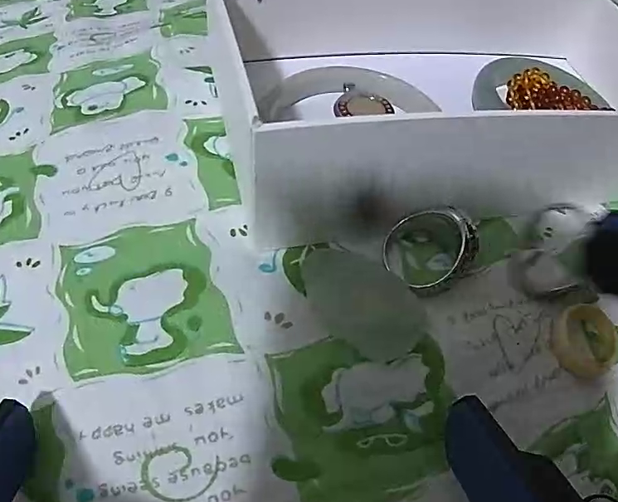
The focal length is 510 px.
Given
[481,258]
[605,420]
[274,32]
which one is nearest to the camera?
[605,420]

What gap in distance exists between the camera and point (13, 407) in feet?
0.306

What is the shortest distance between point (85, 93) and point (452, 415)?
169 mm

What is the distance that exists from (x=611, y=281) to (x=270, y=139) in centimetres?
9.7

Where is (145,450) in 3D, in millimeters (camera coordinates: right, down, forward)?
(-36, 45, 104)

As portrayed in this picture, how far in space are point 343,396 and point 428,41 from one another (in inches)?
6.29

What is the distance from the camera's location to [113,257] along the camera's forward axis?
133 millimetres

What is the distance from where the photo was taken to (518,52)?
221 millimetres

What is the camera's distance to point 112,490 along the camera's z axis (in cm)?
9.8

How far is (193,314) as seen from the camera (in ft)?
0.414

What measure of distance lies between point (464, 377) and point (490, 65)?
138mm

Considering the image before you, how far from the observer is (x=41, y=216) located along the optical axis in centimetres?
14.0

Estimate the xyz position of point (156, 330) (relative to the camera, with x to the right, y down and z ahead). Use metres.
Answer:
(-0.038, 0.020, 0.122)

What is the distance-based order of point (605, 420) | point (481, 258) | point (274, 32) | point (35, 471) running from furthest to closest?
1. point (274, 32)
2. point (481, 258)
3. point (605, 420)
4. point (35, 471)

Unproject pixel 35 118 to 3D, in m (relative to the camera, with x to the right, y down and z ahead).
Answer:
(-0.102, -0.051, 0.168)

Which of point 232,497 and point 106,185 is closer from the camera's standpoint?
point 232,497

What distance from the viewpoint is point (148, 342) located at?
12.0 centimetres

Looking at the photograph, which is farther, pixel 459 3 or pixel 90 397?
pixel 459 3

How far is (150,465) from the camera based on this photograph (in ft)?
0.336

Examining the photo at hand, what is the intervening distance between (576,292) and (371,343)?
0.071 meters

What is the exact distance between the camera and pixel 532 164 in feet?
0.462

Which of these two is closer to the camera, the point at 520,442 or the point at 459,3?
the point at 520,442
